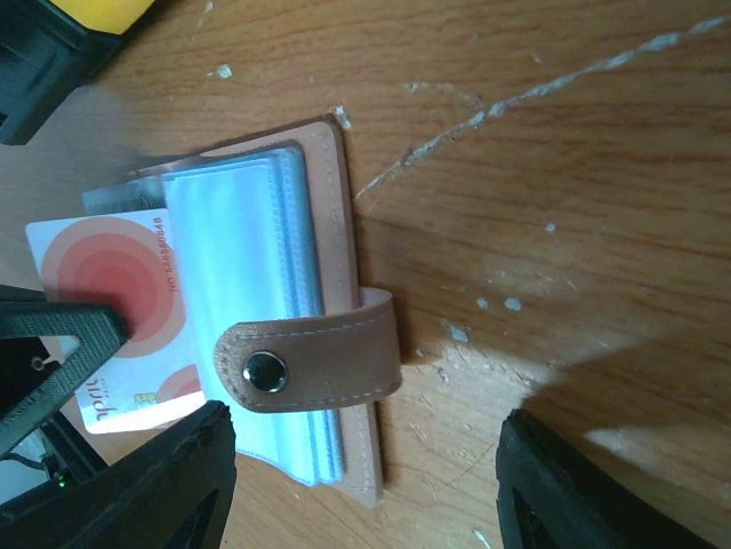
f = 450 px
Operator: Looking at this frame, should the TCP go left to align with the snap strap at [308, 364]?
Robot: yes
